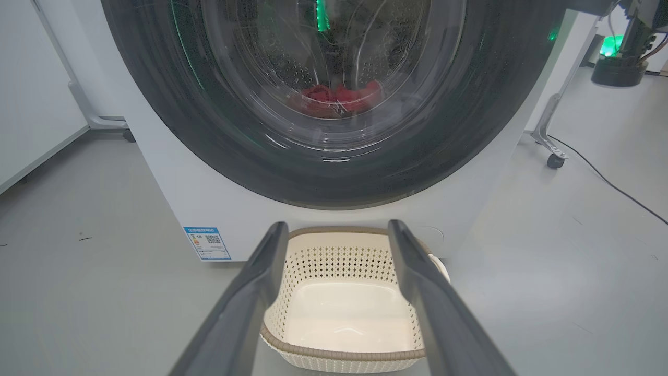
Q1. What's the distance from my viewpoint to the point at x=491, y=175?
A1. The camera is 429 mm from the point at x=491, y=175.

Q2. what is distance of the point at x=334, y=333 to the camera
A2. I'd say 439 mm.

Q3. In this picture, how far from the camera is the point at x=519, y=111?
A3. 355 mm.

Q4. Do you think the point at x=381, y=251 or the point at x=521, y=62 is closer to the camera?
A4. Should be the point at x=521, y=62.

